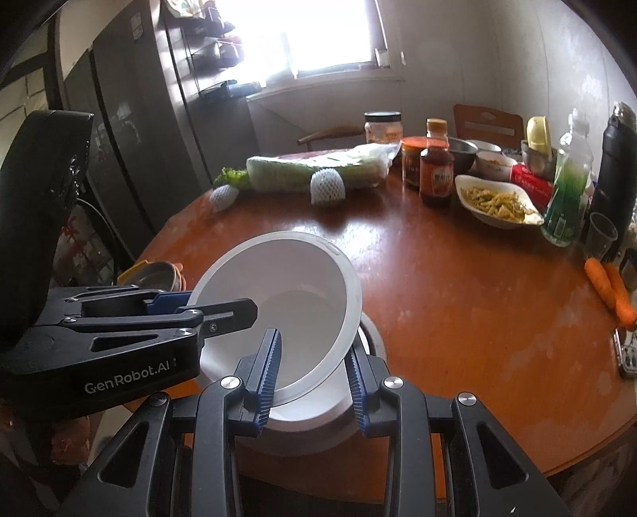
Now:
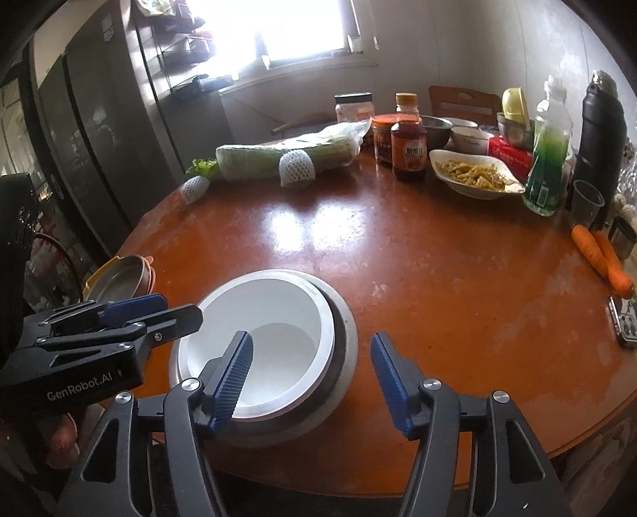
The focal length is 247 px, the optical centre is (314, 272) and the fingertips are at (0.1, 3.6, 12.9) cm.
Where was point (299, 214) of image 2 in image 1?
[327, 233]
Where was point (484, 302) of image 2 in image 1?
[498, 331]
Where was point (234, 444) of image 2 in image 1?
[257, 448]
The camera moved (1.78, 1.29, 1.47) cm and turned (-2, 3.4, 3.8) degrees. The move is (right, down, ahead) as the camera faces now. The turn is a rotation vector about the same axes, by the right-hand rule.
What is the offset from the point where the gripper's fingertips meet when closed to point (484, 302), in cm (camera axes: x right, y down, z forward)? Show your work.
In image 1: (498, 331)
Lens distortion: too large to triangulate
Depth by eye: about 19.7 cm
Right of the camera: about 16.6 cm
Down from the camera: about 3.0 cm
From the fingertips = (right, down, depth) - fingertips = (16.6, 3.0, 19.7) - (0.1, 3.6, 12.9) = (16.5, -0.6, 6.8) cm
Would the fingertips close on that exact spot? no
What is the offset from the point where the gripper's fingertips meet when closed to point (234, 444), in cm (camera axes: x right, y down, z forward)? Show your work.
In image 1: (257, 448)
Lens distortion: too large to triangulate
Depth by eye: about 11.4 cm
Right of the camera: about -4.7 cm
Down from the camera: about 10.2 cm
From the fingertips = (right, down, depth) - fingertips = (-4.7, 10.2, 11.4) - (0.1, 3.6, 12.9) = (-4.8, 6.6, -1.5) cm
Would the fingertips close on that exact spot? no
